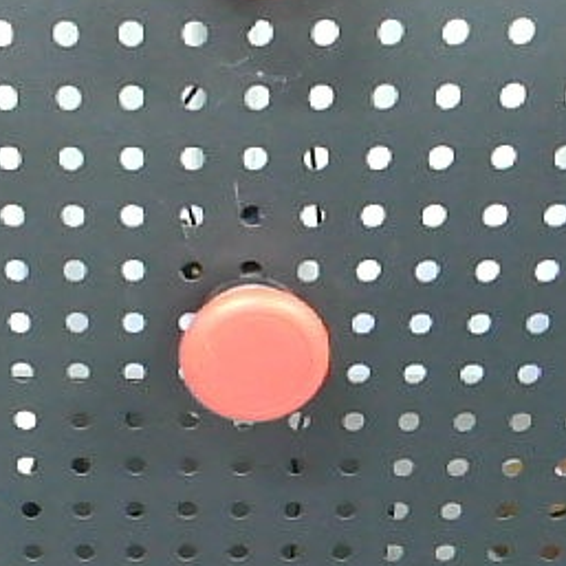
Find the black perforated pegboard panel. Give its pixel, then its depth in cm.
(549, 553), 33.4 cm
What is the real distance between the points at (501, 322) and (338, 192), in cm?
6.1
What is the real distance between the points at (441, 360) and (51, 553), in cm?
13.1
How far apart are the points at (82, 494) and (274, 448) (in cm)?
5.9
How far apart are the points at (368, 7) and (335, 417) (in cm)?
11.3
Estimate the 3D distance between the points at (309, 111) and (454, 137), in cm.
3.8
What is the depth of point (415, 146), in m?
0.28
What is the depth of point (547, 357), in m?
0.30
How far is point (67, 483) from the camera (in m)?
0.32
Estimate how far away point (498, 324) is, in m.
0.30
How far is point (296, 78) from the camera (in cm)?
26.9
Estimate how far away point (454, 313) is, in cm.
29.6
